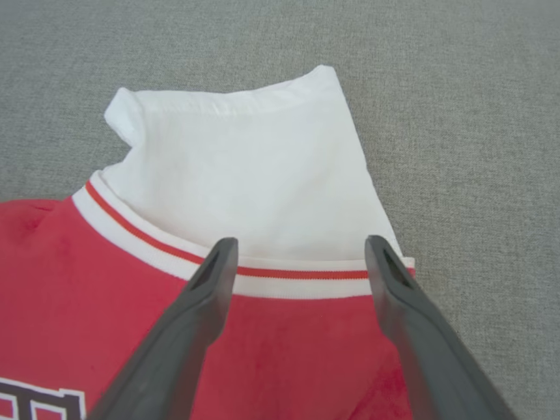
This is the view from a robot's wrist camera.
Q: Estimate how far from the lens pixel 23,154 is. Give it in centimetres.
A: about 20.3 centimetres
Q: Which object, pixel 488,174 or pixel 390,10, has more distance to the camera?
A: pixel 390,10
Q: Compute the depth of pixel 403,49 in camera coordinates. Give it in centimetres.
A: about 20.6 centimetres
